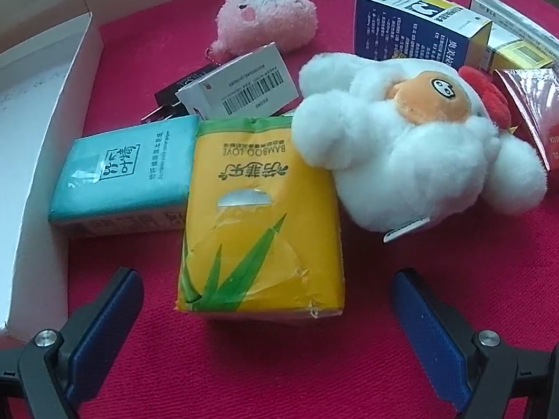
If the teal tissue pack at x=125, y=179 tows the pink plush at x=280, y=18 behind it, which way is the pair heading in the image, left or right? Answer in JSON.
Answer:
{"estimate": "left"}
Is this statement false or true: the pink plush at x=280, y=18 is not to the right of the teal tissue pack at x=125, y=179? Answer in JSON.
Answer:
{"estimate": "false"}
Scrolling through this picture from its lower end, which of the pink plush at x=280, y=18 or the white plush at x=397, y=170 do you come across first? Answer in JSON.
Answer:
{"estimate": "the white plush"}
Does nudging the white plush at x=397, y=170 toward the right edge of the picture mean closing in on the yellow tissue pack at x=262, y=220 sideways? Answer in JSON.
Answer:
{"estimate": "no"}
